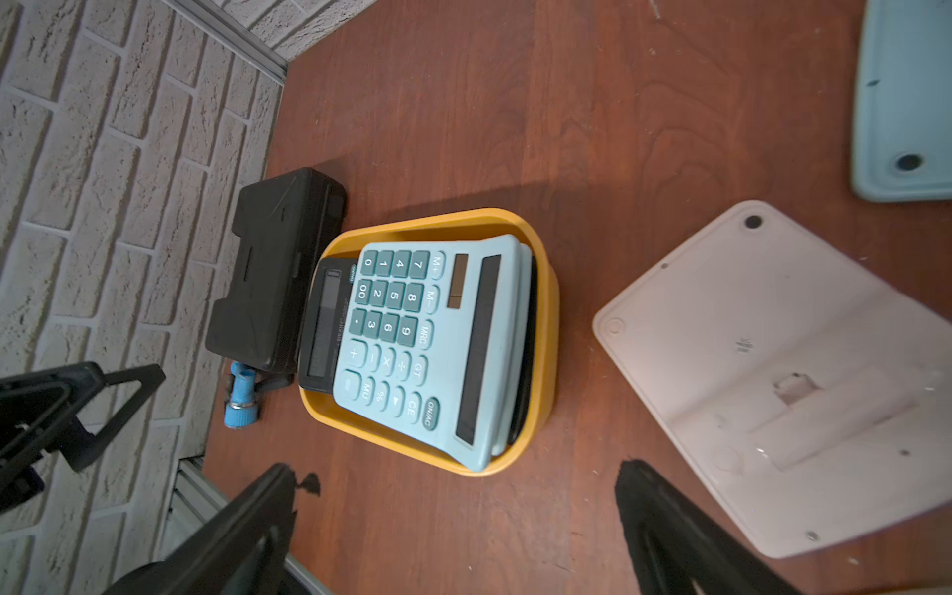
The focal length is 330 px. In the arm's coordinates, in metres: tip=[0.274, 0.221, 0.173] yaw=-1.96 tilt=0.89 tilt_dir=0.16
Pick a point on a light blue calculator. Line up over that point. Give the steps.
Light blue calculator: at (438, 311)
Where the gripper would land: (593, 427)
Offset right in the image ≈ -0.071 m
Offset up in the image ≈ 0.068 m
Image right, in the arm's axes = (cos(yaw), sin(yaw)) = (cos(-1.96), sin(-1.96)) = (-0.379, -0.925)
Image up, in the arm's axes = (-sin(yaw), cos(yaw)) = (0.925, -0.379)
Move = offset right × image right + offset up × image up = -0.071 × (-0.379, -0.925) + 0.068 × (0.925, -0.379) = (0.090, 0.040) m
New position = tip + move = (0.274, 0.221) + (0.090, 0.040) = (0.364, 0.261) m
Distance to move = √(0.090² + 0.040²) = 0.098 m
Lined up already (within 0.02 m)? 0.098 ≥ 0.02, so no
